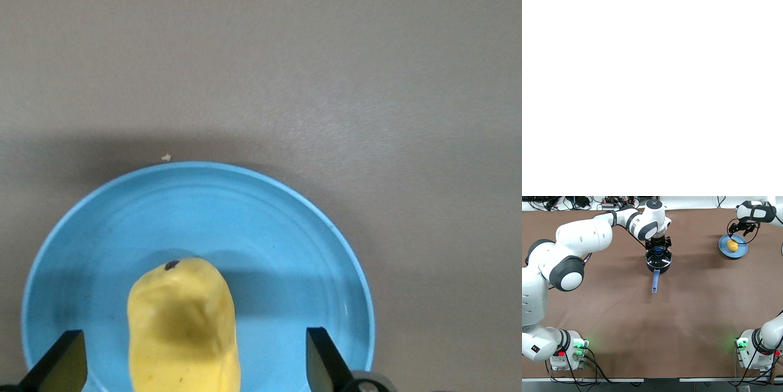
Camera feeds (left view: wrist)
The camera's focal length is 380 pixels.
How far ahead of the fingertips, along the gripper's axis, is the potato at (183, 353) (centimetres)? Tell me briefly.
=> 1.6 centimetres more.
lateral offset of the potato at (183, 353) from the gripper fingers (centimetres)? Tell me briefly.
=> Should be 0.7 centimetres to the left.
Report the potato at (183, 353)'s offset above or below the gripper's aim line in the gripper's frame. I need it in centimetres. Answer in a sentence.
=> Offset is 1.7 centimetres down.
